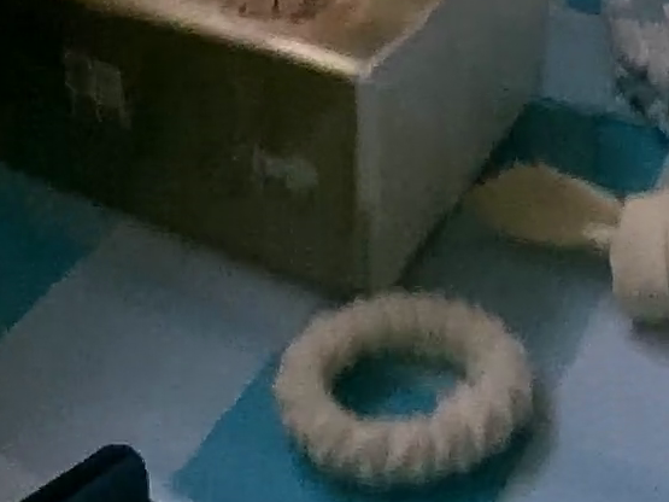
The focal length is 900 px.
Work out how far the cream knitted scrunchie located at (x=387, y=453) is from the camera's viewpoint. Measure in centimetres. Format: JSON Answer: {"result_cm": 15.5}
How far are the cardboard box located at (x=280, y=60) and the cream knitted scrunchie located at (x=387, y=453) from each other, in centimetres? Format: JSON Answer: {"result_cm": 7.3}
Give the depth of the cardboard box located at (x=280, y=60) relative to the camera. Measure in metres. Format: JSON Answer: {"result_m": 0.159}
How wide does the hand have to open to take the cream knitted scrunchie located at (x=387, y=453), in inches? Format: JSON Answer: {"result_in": 1.8}
